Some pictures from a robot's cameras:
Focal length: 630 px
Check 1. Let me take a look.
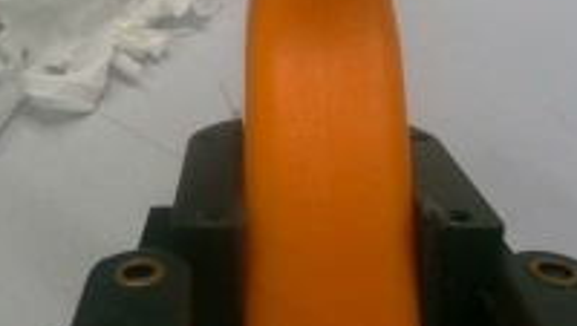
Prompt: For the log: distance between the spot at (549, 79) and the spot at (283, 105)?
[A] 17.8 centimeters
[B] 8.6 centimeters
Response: A

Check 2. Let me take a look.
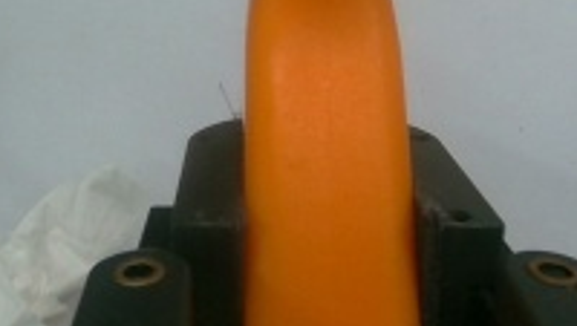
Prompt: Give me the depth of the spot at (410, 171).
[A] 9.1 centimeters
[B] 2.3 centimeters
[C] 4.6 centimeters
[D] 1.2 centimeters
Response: A

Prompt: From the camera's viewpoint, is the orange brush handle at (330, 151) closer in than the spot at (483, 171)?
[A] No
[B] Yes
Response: B

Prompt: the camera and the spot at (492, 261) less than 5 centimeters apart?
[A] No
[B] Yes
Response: A

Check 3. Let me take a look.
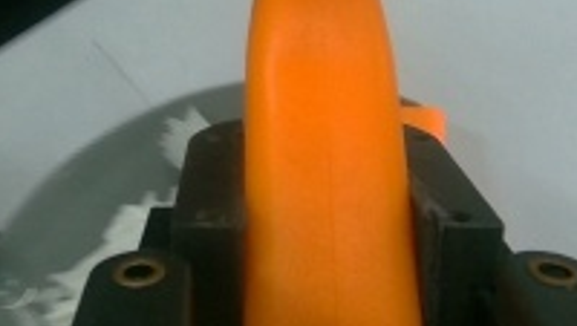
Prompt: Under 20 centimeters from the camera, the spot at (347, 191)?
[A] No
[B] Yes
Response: B

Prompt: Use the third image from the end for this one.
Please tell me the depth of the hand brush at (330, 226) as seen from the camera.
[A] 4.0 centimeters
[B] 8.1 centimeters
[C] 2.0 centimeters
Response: B

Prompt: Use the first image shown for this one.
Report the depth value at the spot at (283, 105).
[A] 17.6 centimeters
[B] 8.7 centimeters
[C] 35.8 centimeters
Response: B

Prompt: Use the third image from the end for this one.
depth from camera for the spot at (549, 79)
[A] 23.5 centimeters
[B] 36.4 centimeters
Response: A

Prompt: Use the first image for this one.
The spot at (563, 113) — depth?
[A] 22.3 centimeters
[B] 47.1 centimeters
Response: A

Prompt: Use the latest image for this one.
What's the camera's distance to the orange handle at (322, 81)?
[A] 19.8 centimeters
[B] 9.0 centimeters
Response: B

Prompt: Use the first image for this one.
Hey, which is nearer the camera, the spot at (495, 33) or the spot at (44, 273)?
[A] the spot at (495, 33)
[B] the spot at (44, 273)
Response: B

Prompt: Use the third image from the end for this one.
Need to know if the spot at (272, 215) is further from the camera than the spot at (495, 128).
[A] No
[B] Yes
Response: A

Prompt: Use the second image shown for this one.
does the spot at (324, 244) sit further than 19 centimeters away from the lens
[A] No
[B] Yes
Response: A

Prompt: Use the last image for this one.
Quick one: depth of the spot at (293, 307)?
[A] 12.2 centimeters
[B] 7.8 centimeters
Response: B

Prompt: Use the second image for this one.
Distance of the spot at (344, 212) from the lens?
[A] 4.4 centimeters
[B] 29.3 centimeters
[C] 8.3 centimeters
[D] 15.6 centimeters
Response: C

